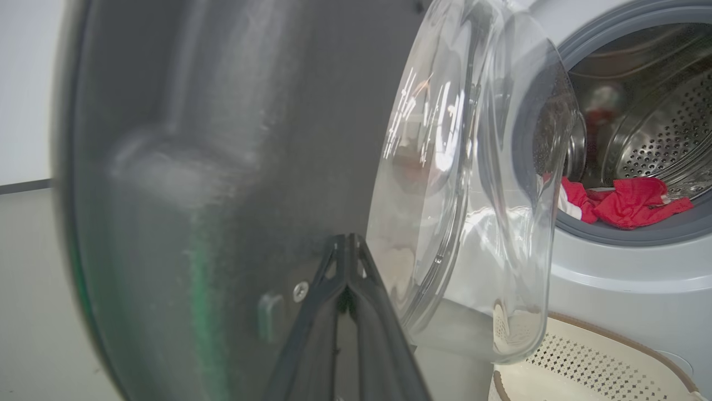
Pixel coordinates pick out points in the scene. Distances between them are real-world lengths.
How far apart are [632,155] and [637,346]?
0.436 metres

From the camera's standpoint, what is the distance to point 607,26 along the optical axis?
0.312m

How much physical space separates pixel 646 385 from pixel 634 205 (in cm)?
31.5

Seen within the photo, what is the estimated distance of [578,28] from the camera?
0.329 m

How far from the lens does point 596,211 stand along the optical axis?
1.459 ft

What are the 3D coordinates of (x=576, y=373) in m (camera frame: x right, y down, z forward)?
(0.437, 0.319, 0.519)

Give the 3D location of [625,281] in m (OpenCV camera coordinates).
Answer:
(0.447, 0.113, 0.434)

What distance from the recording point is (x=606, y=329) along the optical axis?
47.0cm

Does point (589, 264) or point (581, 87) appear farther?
point (581, 87)

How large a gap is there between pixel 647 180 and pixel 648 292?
0.191m

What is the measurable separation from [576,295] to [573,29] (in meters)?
0.425

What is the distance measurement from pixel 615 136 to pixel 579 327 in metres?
0.459

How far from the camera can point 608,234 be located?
42.2 centimetres

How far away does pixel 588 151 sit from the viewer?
662mm

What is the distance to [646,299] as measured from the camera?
0.415 metres

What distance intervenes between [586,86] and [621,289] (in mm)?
470

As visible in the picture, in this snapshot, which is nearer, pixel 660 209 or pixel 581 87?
pixel 660 209

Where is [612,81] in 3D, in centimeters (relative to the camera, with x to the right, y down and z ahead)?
(56.9, -29.7, 57.6)

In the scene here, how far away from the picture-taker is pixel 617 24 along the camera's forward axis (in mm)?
306

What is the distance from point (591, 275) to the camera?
1.503 ft
